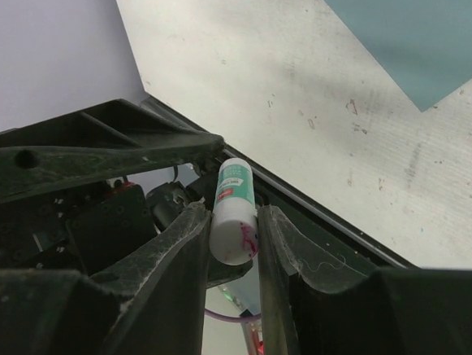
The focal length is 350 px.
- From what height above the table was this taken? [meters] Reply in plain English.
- It's 0.236 metres up.
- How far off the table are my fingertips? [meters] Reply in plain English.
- The tips are 0.181 metres up.
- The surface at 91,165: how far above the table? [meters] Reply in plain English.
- Its height is 0.218 metres.
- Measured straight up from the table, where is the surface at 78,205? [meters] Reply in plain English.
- Its height is 0.230 metres.
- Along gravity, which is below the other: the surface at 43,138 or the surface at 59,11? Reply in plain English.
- The surface at 59,11 is lower.
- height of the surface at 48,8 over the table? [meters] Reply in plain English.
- It's 0.100 metres up.
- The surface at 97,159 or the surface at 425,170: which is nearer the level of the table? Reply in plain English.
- It's the surface at 425,170.
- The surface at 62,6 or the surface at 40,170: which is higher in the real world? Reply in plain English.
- The surface at 40,170 is higher.
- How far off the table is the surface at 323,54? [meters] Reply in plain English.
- It's 0.000 metres up.
